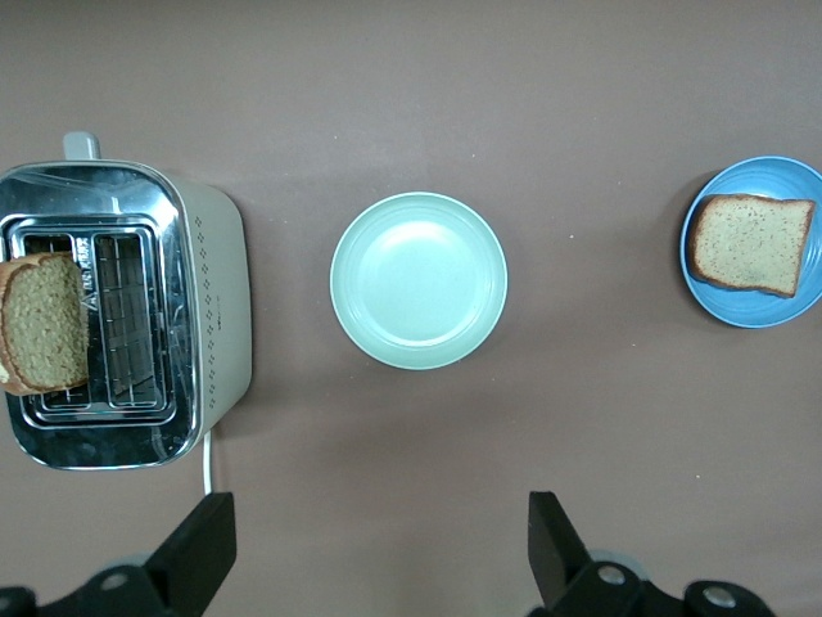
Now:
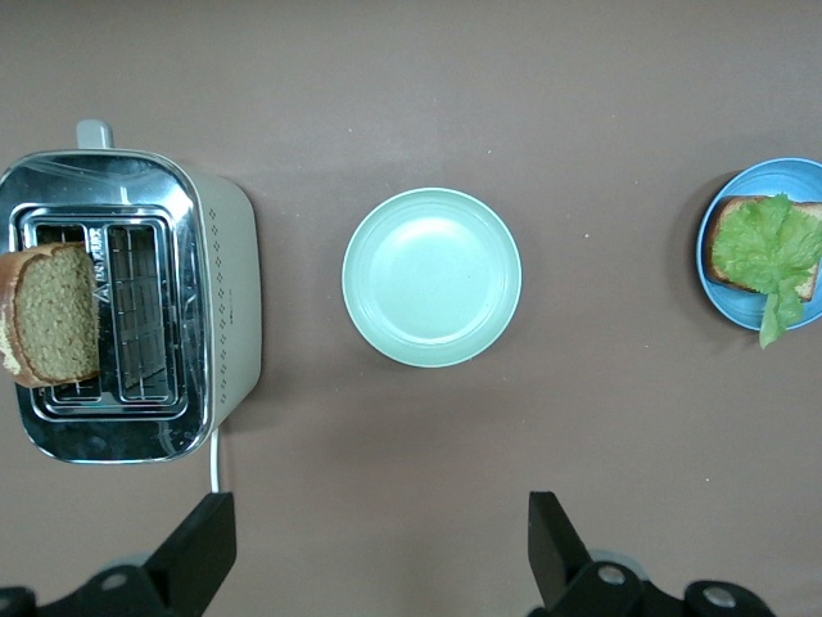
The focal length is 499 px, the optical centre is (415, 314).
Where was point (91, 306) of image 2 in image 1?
[80, 314]
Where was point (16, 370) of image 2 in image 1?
[4, 379]
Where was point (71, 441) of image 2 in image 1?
[61, 448]
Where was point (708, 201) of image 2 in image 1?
[690, 200]
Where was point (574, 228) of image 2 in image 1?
[559, 229]
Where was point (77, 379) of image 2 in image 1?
[67, 387]
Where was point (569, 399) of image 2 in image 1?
[558, 398]
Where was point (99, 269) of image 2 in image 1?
[87, 277]
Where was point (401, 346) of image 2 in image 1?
[390, 349]
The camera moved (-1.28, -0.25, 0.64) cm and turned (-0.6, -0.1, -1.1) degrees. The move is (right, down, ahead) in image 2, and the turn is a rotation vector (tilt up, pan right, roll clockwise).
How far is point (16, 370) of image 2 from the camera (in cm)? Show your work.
Same point in image 1: (4, 379)
Lens distortion: small
Without the rotation = (4, 379) rotated by (0.6, 0.1, 1.1) degrees = (5, 366)
Shift in x = 5 - 16 = -11 px
Pixels from centre = 5 - 415 = -410 px
Depth = (focal length · move right - pixels from centre · move ahead) / shift = (499 · (-1.28) - (-410) · 0.64) / (-11) = (-638.72 - (-262.4)) / (-11) = -376.32 / (-11) = 34.2 cm
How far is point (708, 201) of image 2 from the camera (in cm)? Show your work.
Same point in image 1: (690, 200)
Lens distortion: small
Without the rotation = (690, 200) rotated by (0.6, 0.1, 1.1) degrees = (694, 200)
Shift in x = 694 - 708 = -14 px
Pixels from centre = 694 - 415 = 279 px
Depth = (focal length · move right - pixels from centre · move ahead) / shift = (499 · (-1.28) - 279 · 0.64) / (-14) = (-638.72 - 178.56) / (-14) = -817.28 / (-14) = 58.4 cm
